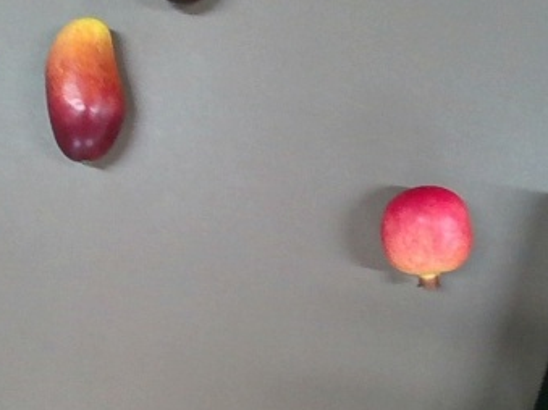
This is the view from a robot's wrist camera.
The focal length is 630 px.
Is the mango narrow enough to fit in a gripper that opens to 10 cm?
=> yes
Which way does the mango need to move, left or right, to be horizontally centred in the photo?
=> right
